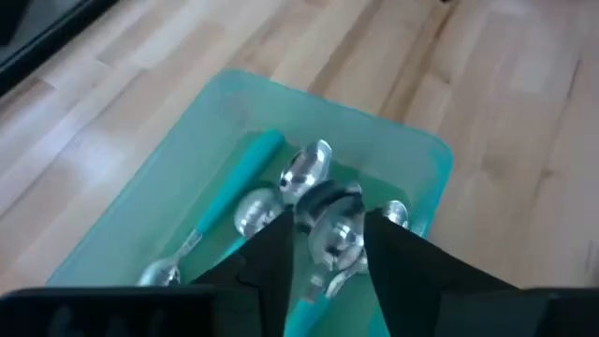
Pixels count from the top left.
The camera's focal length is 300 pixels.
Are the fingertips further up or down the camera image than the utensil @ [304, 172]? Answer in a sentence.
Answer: The fingertips are further down in the camera image.
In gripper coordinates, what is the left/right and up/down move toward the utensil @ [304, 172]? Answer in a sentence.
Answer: To line the gripper up with the utensil @ [304, 172] in its own frame, it should move 0.9 cm to the left and 3.0 cm down.
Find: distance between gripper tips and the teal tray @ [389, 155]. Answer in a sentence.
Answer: The distance from the fingertips to the teal tray @ [389, 155] is 17.1 cm.
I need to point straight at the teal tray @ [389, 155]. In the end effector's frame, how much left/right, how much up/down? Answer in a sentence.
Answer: To line the gripper up with the teal tray @ [389, 155] in its own frame, it should move 6.6 cm to the right and 2.2 cm down.
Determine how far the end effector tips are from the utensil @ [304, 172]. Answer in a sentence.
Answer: The gap from the gripper tips to the utensil @ [304, 172] is around 13.8 cm.
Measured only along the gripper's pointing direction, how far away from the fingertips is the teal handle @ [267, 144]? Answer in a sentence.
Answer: The approach depth from the fingertips to the teal handle @ [267, 144] is about 16.5 cm.
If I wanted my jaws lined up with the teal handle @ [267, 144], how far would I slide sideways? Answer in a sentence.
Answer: The lateral offset of the teal handle @ [267, 144] from the gripper fingertips is 4.2 cm to the left.
